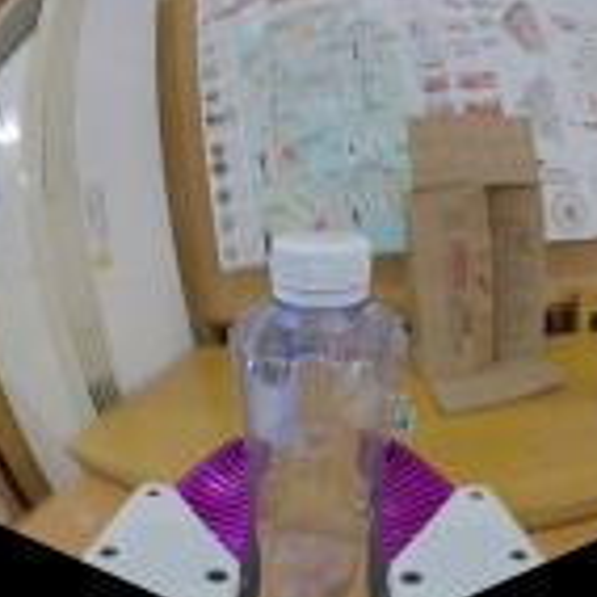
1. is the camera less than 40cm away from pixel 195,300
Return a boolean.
false
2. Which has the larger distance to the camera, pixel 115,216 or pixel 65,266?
pixel 115,216
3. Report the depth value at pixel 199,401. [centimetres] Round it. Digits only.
60
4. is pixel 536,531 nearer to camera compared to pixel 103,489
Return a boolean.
true
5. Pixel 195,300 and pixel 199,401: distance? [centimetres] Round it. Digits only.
38
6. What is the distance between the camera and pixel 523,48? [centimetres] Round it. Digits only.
51
